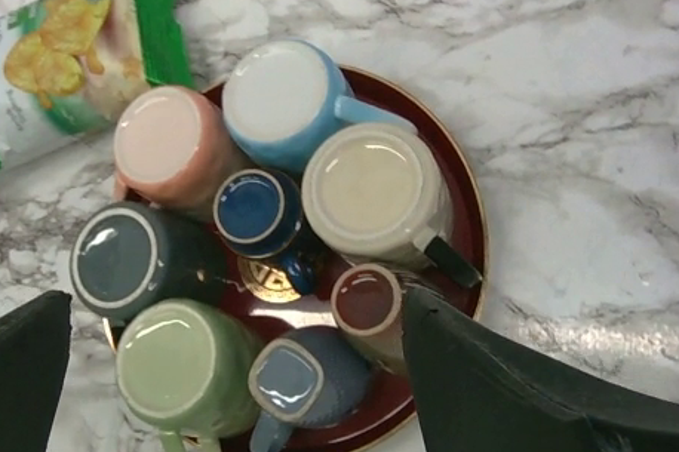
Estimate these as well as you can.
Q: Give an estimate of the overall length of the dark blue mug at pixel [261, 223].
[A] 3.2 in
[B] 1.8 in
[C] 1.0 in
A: [A]
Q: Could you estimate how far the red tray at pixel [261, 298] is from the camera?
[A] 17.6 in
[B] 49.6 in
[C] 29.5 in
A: [A]
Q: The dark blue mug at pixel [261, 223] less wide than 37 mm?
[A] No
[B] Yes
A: [A]
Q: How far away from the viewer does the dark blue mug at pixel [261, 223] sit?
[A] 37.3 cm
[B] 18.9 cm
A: [A]
